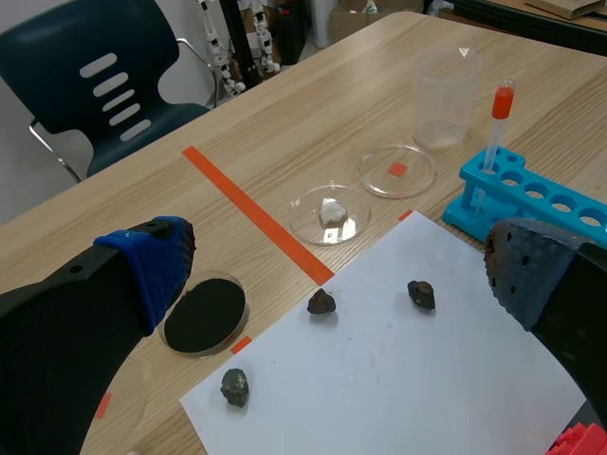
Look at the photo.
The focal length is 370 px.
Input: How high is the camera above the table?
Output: The camera is at 30.8cm.
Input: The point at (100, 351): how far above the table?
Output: Its height is 24.0cm.
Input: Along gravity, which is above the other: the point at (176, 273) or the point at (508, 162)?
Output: The point at (176, 273) is higher.
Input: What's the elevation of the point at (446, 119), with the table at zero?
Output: Its height is 3.9cm.
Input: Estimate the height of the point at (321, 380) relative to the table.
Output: It's 0.0cm up.
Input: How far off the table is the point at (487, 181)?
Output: Its height is 7.3cm.
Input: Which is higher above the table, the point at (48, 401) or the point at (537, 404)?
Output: The point at (48, 401) is higher.
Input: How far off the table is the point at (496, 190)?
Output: It's 7.0cm up.
